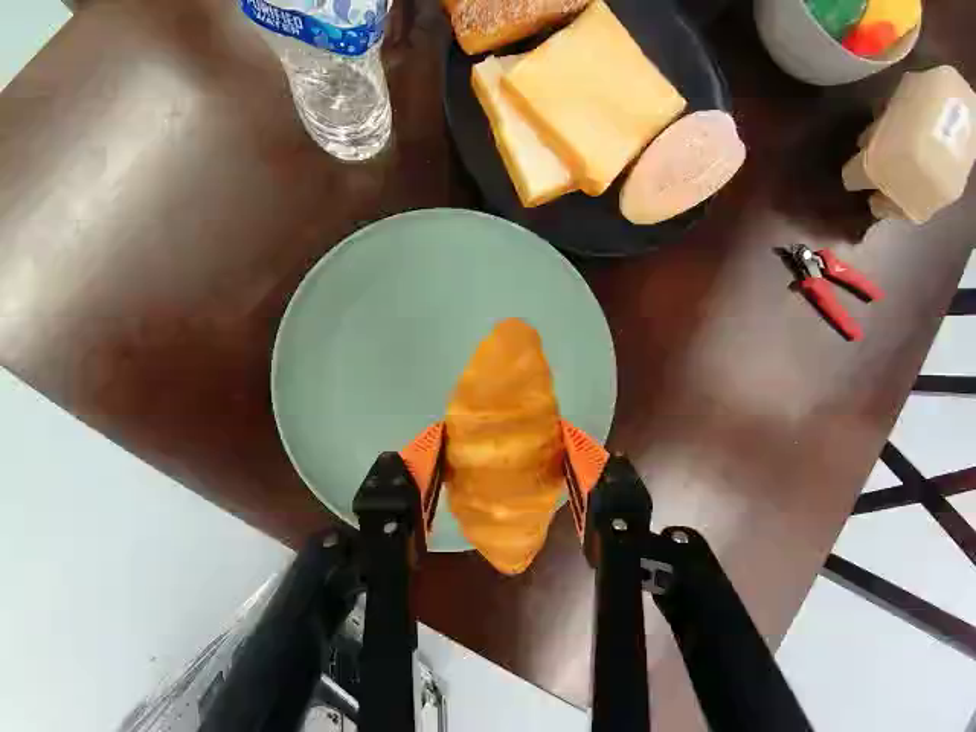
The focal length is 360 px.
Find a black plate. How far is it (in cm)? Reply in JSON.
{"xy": [587, 232], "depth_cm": 30.9}
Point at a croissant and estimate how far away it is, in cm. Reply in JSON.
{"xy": [504, 446], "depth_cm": 16.4}
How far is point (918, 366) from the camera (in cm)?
38.0
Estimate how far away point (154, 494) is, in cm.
83.2
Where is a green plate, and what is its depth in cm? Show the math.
Position in the image: (359, 343)
Opposite edges: (273, 402), (595, 298)
Size in pixels = √((595 - 273)² + (402 - 298)²) = 338 px
Real size ≈ 24.9 cm
Depth = focal length · real size / size in pixels = 360 · 24.9 / 338 = 26.5 cm
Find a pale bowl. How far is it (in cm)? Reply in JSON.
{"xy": [796, 43], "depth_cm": 30.0}
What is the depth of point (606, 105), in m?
0.272
